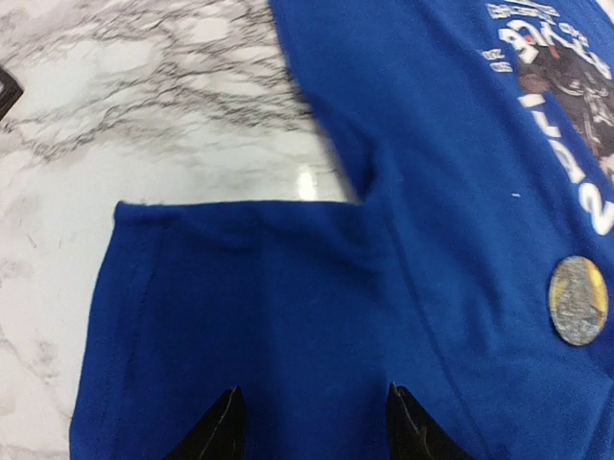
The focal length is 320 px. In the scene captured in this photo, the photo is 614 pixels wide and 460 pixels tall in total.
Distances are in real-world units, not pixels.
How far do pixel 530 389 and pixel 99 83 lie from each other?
0.782 ft

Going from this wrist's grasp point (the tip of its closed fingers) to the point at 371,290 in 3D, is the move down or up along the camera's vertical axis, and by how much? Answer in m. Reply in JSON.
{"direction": "up", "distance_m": 0.035}

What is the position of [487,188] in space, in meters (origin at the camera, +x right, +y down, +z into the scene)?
(0.076, -0.021, 0.125)

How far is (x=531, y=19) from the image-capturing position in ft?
0.586

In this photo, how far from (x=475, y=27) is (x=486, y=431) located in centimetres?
21.9

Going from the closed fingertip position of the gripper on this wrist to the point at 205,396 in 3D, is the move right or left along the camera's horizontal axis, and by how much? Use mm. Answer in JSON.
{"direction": "left", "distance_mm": 36}

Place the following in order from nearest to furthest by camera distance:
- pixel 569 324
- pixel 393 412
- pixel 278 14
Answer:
1. pixel 393 412
2. pixel 569 324
3. pixel 278 14

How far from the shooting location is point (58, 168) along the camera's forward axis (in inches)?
4.30

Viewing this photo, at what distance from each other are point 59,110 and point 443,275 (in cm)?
18.7

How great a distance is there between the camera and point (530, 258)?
4.70 inches

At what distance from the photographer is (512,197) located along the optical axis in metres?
0.126

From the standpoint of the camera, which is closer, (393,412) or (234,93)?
(393,412)

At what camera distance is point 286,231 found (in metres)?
0.110

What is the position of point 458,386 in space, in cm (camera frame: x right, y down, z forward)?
(5.3, 5.5, 10.1)

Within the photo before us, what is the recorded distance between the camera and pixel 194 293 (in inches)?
4.01

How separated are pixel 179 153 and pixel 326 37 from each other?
88mm

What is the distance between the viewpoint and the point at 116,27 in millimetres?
131

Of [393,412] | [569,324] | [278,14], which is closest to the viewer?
[393,412]

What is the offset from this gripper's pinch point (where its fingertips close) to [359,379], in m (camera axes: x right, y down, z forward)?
(0.014, -0.006, 0.007)

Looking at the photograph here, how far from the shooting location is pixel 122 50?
0.128 metres

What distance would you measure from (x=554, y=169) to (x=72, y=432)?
245 mm

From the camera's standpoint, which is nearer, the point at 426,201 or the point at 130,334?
the point at 130,334

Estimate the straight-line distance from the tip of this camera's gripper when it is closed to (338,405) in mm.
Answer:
9

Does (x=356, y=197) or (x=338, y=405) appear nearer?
(x=338, y=405)

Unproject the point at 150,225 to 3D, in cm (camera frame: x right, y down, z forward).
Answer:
(-5.9, -0.4, 10.7)

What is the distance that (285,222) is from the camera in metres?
0.111

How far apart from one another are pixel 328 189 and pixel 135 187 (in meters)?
0.075
